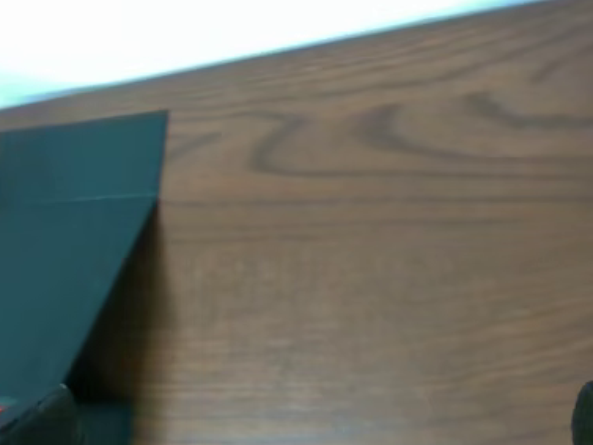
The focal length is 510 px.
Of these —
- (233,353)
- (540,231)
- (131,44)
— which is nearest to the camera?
(540,231)

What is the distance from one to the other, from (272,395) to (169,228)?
0.521 ft

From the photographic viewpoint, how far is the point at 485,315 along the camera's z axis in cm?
31.8

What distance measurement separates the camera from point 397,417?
1.051ft

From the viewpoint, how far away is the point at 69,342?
34.6 cm

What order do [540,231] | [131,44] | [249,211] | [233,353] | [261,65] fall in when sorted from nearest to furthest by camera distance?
1. [540,231]
2. [233,353]
3. [249,211]
4. [261,65]
5. [131,44]

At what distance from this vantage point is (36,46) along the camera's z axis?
46.4 cm

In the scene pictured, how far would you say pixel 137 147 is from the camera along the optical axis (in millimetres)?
452

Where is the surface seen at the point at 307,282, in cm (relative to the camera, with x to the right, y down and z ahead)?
(0.8, 4.3, 36.6)

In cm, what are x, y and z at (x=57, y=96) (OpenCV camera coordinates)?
(-23.2, -12.2, 50.9)

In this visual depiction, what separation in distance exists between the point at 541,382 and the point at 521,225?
0.322 feet

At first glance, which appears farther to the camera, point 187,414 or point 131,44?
point 131,44

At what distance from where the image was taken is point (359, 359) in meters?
0.339

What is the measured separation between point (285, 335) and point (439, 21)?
0.854 feet

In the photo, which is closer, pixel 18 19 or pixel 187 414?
pixel 187 414

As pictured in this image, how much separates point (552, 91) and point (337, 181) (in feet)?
0.523

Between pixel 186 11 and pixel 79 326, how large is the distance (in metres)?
0.260

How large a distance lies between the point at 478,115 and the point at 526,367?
0.171 metres

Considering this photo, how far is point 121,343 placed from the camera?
1.335 ft

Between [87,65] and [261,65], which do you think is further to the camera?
[87,65]

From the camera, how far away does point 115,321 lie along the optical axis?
41.4 cm

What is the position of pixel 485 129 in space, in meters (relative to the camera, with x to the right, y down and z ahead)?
(0.131, -0.064, 0.349)

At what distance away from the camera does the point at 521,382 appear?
30.0 centimetres
